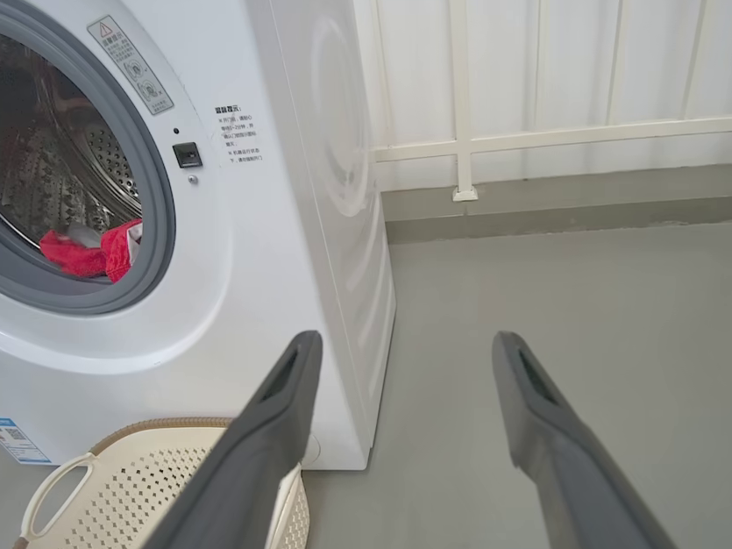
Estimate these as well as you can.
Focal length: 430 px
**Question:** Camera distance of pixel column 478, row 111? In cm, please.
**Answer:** 131.2 centimeters

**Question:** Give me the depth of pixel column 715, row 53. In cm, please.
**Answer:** 110.8 centimeters

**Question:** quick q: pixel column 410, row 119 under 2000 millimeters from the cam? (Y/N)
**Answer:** Y

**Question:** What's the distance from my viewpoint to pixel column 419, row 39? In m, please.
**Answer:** 1.260 meters

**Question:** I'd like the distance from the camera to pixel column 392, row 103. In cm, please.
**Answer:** 135.1 centimeters

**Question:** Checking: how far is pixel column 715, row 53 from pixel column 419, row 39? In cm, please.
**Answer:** 79.6 centimeters

